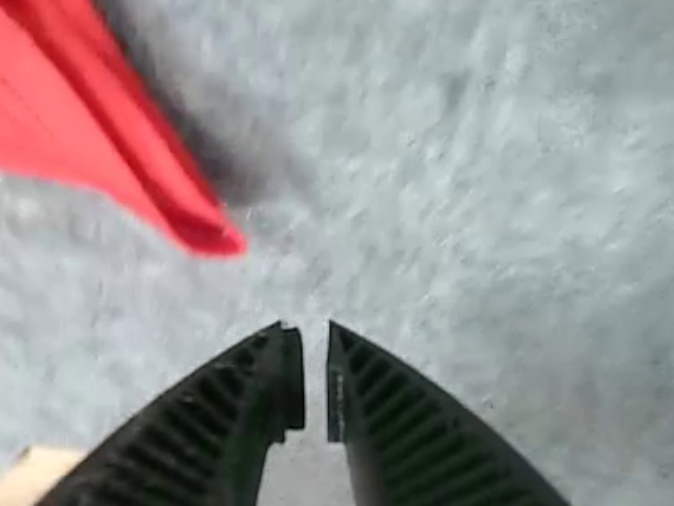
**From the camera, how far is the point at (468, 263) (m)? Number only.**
0.200

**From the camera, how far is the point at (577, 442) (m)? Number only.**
0.232

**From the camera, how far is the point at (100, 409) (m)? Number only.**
0.247

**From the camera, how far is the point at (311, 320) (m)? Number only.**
0.217

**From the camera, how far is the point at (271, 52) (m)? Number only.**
0.174

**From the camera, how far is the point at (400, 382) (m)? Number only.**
0.118

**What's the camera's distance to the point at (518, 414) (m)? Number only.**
0.228

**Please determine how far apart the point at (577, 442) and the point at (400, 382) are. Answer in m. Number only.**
0.136

